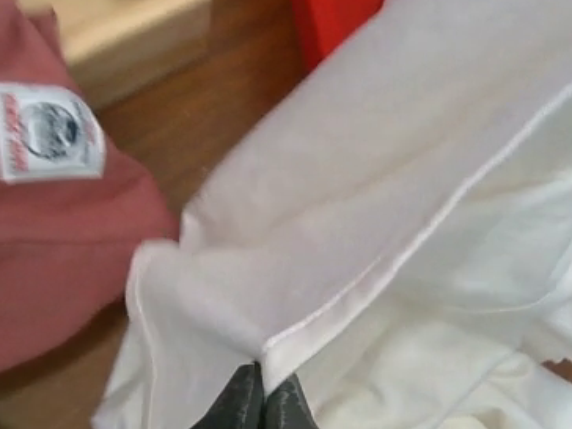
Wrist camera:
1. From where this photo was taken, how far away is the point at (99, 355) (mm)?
Roughly 310 mm
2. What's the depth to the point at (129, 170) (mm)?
Roughly 292 mm
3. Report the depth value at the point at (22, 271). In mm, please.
Roughly 260 mm
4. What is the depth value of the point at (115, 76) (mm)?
Roughly 345 mm
